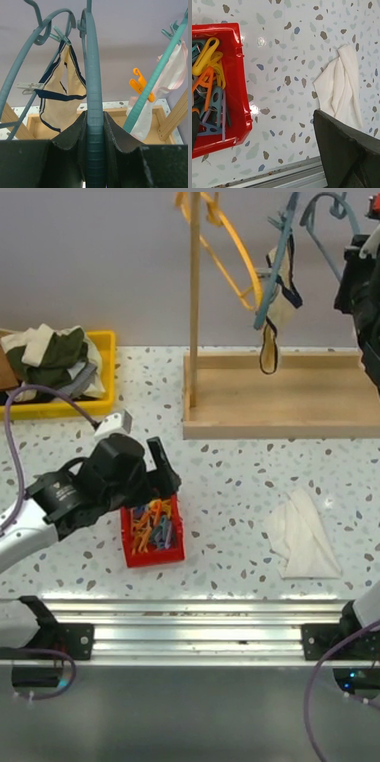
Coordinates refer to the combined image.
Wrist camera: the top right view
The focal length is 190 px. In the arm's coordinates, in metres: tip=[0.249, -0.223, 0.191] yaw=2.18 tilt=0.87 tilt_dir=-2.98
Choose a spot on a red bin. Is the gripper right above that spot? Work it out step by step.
Red bin: at (238, 75)
Going straight down, the gripper lands at: (214, 92)
Error right in the picture ≈ 0.024 m
Error up in the picture ≈ 0.025 m
Picture right, in the arm's axes = (cos(yaw), sin(yaw)) = (cos(2.18), sin(2.18)) = (-0.572, 0.820)
Picture up, in the arm's axes = (-sin(yaw), cos(yaw)) = (-0.820, -0.572)
Move = error right · picture right + error up · picture up = 0.024 · (-0.572, 0.820) + 0.025 · (-0.820, -0.572) = (-0.034, 0.005) m
Target = tip + move = (0.249, -0.223) + (-0.034, 0.005) = (0.215, -0.218) m
Distance to move = √((-0.034)² + 0.005²) = 0.034 m
Lined up (within 0.02 m)? 0.034 ≥ 0.02, so no
